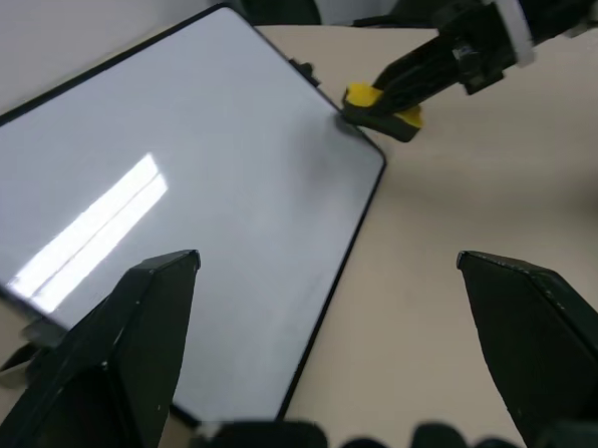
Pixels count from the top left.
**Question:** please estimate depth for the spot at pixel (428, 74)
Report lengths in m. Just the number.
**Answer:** 0.280

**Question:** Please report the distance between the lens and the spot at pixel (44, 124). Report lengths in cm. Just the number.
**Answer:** 21.7

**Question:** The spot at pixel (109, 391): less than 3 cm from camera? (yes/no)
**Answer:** No.

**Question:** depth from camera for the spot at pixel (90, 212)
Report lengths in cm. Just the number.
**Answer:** 21.3

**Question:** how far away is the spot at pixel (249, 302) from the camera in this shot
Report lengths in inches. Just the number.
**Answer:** 9.9

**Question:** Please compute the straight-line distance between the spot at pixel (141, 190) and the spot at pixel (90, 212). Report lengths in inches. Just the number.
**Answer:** 1.3

